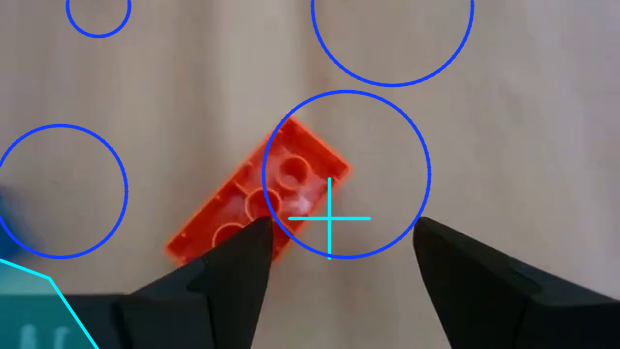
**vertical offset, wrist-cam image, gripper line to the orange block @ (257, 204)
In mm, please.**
Up 6 millimetres.

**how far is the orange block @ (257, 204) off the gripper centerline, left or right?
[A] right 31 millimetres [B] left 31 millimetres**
[B] left 31 millimetres

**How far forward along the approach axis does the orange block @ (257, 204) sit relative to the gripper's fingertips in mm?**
9 millimetres.

